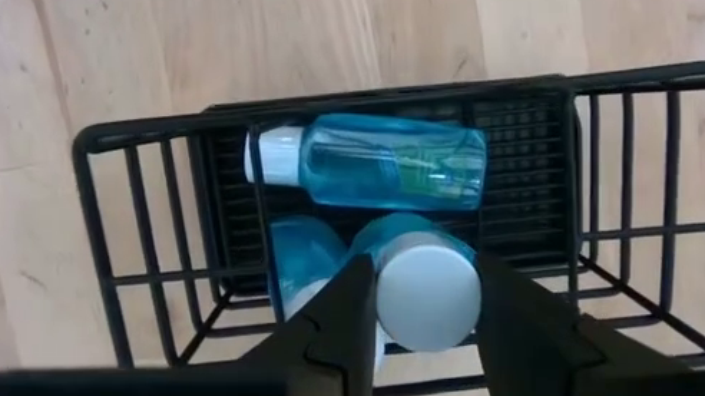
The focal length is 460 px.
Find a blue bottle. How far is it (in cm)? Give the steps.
Location: (367, 161)
Opposite edges: (261, 153), (484, 170)
Apparent size = sqrt((484 - 261)**2 + (170 - 153)**2) = 224 px
Real size ~ 8.5 cm
Depth = focal length * real size / apparent size = 460 * 8.5 / 224 = 17.5 cm
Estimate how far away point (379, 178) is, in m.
0.17
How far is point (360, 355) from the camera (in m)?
0.07
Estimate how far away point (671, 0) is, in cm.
20.5
